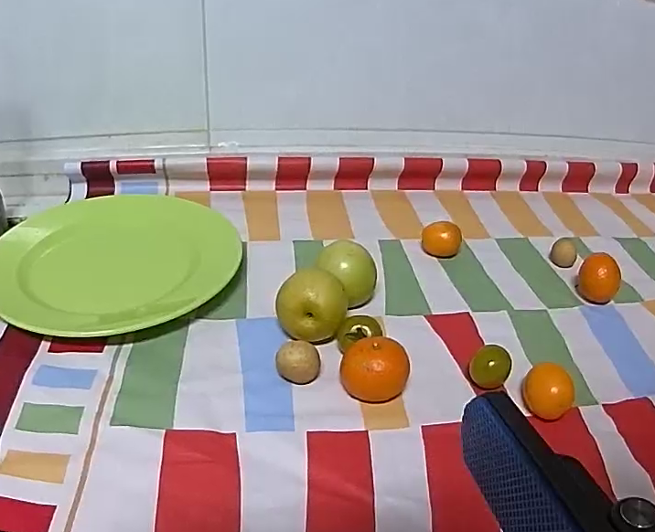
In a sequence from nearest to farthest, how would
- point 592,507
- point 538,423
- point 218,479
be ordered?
point 592,507
point 218,479
point 538,423

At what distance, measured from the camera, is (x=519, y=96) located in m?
0.597

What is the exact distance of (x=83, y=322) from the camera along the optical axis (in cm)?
35.9

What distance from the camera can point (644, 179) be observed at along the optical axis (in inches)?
25.52

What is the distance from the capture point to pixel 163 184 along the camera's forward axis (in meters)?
0.574

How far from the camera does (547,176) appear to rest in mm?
624

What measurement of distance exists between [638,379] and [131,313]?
368mm

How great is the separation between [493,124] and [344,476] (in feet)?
1.506

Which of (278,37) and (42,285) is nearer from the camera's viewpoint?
(42,285)

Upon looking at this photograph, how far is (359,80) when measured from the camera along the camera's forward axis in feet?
1.858

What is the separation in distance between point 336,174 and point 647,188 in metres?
0.423

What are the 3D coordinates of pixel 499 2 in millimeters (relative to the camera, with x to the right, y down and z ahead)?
(194, -275, 538)

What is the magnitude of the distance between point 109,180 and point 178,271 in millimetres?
194

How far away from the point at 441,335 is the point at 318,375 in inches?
3.90

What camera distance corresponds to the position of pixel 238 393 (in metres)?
0.334

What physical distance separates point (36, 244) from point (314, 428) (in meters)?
0.299

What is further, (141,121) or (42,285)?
(141,121)

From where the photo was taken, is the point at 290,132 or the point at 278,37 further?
the point at 290,132

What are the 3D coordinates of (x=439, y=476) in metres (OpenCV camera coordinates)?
(0.064, 0.115, 0.290)

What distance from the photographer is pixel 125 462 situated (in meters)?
0.278

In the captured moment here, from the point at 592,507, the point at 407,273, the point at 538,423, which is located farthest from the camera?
the point at 407,273

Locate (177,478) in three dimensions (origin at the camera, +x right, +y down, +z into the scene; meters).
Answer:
(-0.076, 0.113, 0.274)

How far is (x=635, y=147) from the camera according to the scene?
649 mm
